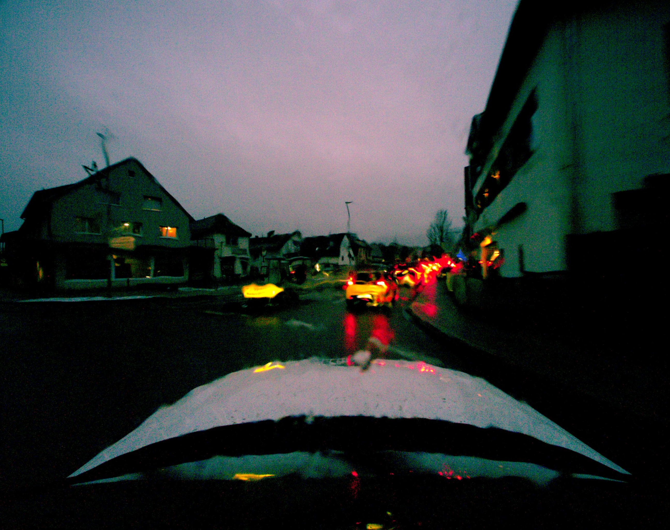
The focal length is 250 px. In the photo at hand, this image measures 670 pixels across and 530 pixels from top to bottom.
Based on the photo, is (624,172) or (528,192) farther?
(528,192)

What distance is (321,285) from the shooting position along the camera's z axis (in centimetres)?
2195

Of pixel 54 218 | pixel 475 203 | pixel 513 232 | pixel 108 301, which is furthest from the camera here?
pixel 54 218

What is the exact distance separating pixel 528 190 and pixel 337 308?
734cm

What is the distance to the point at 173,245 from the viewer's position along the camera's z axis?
2706cm

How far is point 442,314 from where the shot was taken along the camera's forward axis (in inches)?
293

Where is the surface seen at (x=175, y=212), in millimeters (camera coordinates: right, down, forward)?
(-17869, -5470, 27314)

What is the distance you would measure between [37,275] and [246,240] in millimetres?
26780

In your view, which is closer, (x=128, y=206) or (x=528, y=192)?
(x=528, y=192)

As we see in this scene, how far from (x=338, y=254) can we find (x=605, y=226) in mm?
53022

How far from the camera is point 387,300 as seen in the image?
975 cm

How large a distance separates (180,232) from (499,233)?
29.7 meters

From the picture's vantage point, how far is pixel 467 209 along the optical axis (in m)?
23.9

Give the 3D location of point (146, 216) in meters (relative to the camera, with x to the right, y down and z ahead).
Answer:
(-19.40, -4.66, 25.23)

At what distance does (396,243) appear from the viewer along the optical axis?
50.3 metres

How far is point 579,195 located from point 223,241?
3358 centimetres

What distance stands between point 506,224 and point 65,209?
3155 cm

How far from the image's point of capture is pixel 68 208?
68.6 feet

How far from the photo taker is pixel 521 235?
8.68 metres

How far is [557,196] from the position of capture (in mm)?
5900

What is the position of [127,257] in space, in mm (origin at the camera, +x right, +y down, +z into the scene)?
(-11448, -319, 13546)

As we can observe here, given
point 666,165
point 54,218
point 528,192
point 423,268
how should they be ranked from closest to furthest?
point 666,165 < point 528,192 < point 54,218 < point 423,268
